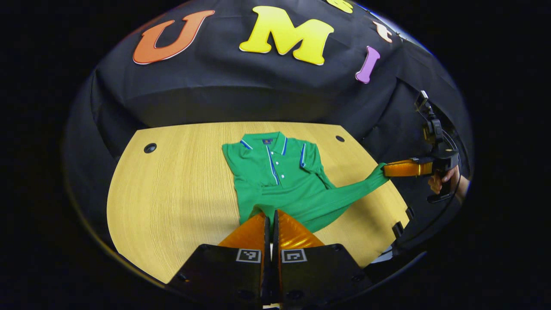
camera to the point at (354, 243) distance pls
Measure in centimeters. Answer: 23.1 cm
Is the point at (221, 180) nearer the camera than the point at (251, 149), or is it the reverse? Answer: the point at (221, 180)
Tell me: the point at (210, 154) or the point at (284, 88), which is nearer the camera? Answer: the point at (210, 154)
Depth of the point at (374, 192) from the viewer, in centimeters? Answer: 37.3 cm
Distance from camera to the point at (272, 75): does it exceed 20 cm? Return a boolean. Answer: true
